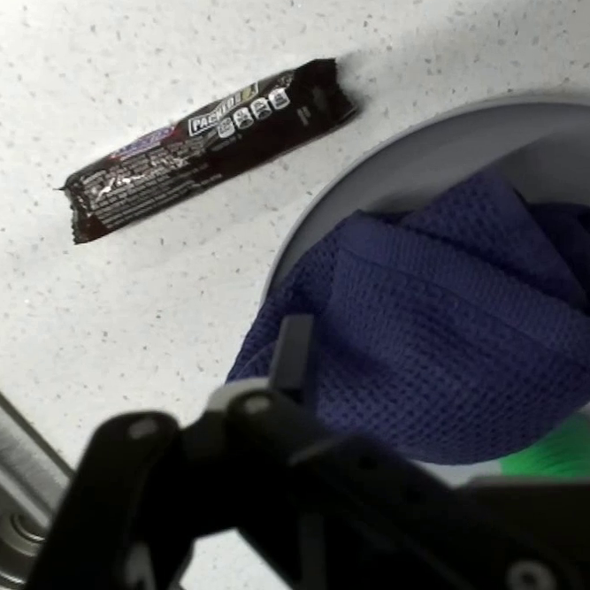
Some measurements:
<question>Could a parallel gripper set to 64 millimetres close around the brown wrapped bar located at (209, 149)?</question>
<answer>Yes</answer>
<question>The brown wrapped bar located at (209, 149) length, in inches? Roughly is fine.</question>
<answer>5 inches</answer>
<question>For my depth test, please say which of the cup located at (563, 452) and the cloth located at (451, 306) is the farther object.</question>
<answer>The cup</answer>
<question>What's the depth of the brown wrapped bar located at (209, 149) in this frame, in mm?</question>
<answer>270 millimetres</answer>
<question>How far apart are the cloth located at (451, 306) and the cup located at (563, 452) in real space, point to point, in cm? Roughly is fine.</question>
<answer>14 centimetres</answer>
